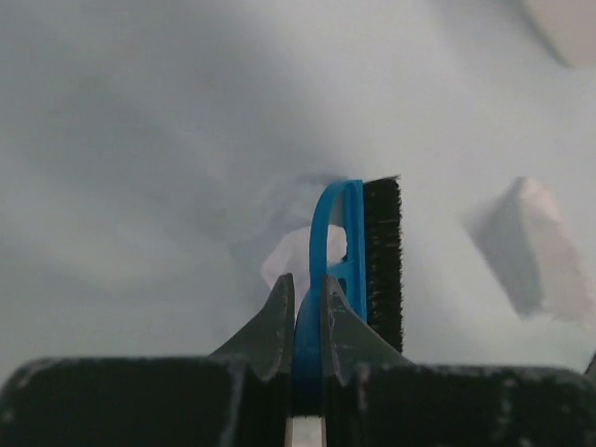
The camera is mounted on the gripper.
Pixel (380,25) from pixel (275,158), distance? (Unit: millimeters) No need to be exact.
93
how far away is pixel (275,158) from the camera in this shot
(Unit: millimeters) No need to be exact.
190
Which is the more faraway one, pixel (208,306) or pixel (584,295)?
pixel (584,295)
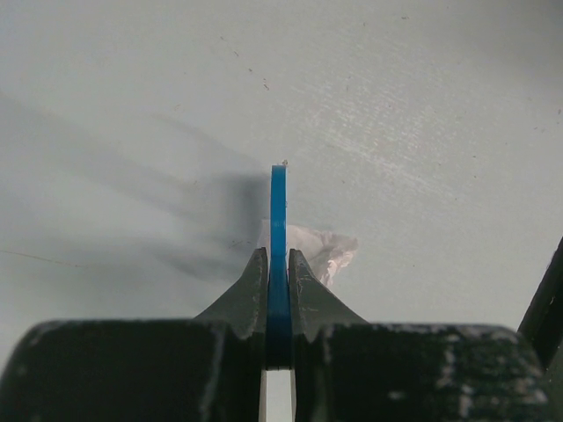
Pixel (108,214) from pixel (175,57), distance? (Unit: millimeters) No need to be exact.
122
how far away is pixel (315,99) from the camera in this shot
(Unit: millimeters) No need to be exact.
258
